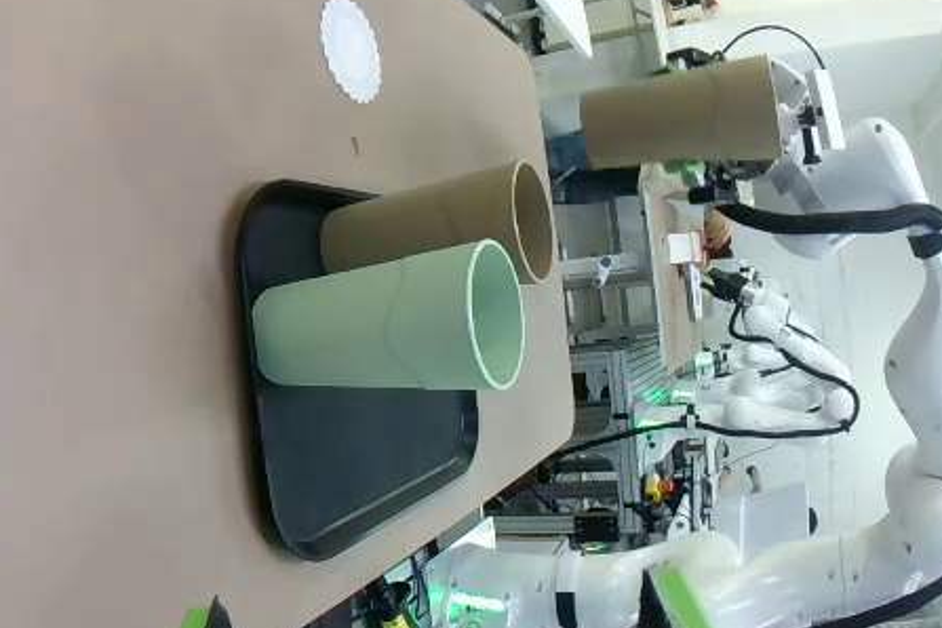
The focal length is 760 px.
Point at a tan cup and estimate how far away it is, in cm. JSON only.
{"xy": [498, 201], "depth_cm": 48.5}
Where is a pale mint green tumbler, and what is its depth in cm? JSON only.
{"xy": [433, 321], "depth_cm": 40.8}
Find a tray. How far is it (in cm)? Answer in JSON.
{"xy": [344, 454], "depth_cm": 56.5}
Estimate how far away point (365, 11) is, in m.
0.663
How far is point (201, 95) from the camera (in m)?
0.459
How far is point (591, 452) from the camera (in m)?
2.633
